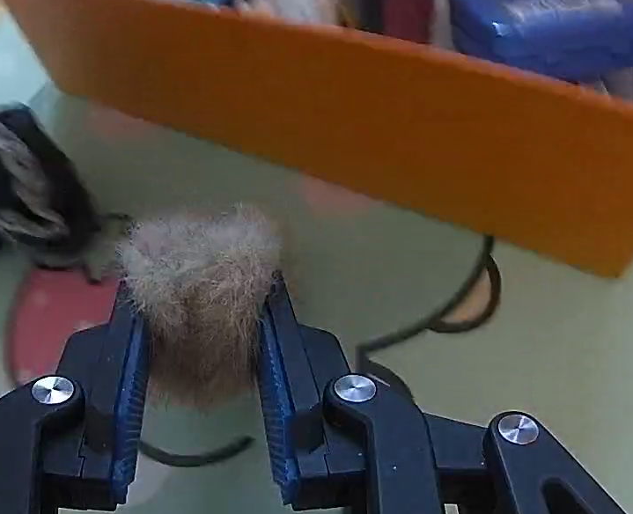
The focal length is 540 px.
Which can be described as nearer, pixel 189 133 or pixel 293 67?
pixel 293 67

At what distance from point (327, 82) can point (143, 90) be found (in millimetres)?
85

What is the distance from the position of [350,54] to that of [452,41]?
91 mm

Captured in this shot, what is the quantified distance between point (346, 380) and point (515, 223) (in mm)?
88

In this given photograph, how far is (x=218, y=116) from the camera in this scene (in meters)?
0.177

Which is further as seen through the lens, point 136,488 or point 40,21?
point 40,21

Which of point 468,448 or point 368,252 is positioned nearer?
point 468,448

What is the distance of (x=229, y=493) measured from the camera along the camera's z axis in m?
0.137

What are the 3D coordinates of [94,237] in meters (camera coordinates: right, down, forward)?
(-0.077, -0.006, 0.179)

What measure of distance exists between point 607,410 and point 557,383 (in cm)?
1.8

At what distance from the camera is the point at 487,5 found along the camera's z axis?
16.3 centimetres

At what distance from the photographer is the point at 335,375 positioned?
0.093 meters

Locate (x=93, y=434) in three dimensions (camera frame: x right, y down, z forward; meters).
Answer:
(-0.032, 0.029, 0.075)

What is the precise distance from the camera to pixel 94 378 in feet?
0.281

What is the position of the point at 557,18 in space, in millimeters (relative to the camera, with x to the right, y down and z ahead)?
(82, -71, 152)

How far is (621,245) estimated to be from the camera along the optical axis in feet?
0.451

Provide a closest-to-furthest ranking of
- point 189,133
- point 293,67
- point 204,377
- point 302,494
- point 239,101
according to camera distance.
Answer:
point 302,494 → point 204,377 → point 293,67 → point 239,101 → point 189,133

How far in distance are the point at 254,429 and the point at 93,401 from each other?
0.238ft

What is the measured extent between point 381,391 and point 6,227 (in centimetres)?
13.4

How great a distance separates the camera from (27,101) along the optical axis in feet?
0.743

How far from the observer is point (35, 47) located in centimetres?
19.3

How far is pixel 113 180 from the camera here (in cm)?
19.5

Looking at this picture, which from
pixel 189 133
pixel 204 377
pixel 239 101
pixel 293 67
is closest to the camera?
pixel 204 377
